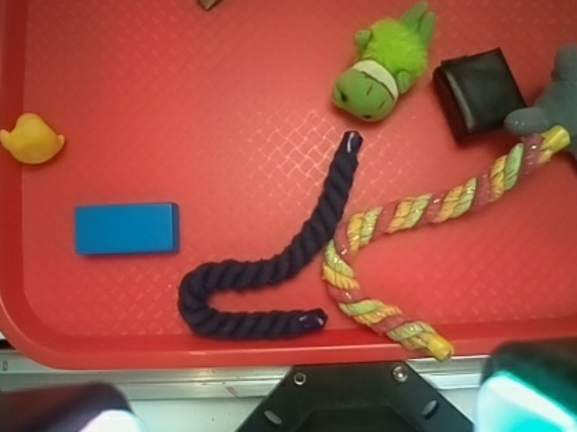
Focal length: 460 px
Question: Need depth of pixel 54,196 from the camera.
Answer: 29.6cm

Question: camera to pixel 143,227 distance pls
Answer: 28.1cm

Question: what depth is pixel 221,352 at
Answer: 26.8cm

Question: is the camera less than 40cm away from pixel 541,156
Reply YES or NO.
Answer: YES

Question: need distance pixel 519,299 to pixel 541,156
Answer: 9.0cm

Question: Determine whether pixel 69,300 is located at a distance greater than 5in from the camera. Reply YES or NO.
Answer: YES

